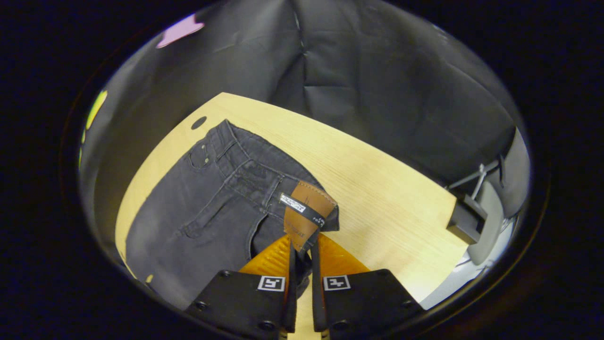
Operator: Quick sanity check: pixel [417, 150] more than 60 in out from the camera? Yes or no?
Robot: No
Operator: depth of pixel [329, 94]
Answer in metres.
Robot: 0.641 m
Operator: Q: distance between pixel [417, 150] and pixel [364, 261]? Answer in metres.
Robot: 0.929 m
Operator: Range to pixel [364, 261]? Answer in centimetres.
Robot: 12.9 cm
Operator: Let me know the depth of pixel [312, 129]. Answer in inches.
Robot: 9.5 in
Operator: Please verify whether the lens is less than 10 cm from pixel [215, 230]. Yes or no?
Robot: No
